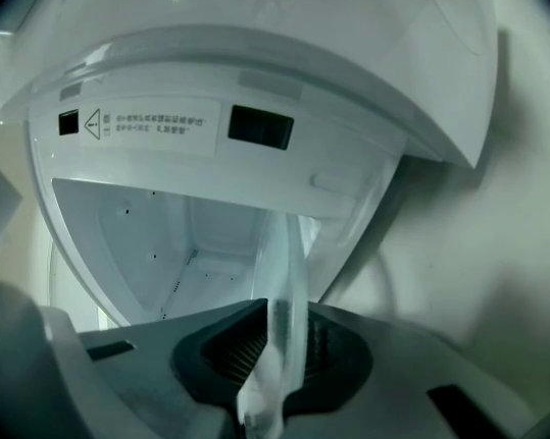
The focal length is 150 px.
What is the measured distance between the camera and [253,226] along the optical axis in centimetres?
37.9

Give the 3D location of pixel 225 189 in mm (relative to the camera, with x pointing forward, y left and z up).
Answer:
(65, 22, 13)

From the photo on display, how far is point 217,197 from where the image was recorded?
67mm

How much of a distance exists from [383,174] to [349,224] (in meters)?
0.031

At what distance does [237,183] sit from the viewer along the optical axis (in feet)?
0.210

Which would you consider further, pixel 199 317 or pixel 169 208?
pixel 169 208

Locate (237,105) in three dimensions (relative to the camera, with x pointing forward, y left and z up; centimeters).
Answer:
(4.8, 1.4, 4.1)

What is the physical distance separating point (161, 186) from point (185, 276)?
0.338 metres

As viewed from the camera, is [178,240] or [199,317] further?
[178,240]

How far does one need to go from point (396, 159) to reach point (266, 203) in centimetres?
6.6

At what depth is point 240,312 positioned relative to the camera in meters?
0.081

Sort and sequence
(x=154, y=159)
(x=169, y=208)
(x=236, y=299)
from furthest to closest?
(x=236, y=299) → (x=169, y=208) → (x=154, y=159)

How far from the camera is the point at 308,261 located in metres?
0.090

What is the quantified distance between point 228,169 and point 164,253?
310 mm

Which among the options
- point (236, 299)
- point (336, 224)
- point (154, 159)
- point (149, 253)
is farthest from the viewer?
point (236, 299)

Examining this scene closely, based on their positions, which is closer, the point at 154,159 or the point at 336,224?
the point at 154,159

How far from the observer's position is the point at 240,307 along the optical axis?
8.7 centimetres

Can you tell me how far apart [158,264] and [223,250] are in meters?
0.175

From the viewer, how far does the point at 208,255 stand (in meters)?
0.392

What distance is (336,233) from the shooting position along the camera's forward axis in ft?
0.264

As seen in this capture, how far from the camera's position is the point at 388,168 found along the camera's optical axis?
62 millimetres

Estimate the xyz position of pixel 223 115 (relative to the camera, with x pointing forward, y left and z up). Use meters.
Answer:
(0.049, 0.019, 0.038)
